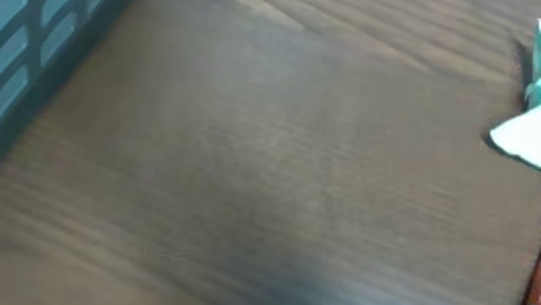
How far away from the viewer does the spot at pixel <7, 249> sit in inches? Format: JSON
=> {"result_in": 10.4}
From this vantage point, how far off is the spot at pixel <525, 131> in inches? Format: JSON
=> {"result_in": 13.7}
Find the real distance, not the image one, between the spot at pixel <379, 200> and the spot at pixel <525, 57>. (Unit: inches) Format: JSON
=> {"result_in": 5.8}
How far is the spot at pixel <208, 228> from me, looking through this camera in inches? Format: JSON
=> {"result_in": 11.5}
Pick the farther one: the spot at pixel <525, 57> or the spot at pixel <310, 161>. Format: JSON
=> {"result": "spot at pixel <525, 57>"}
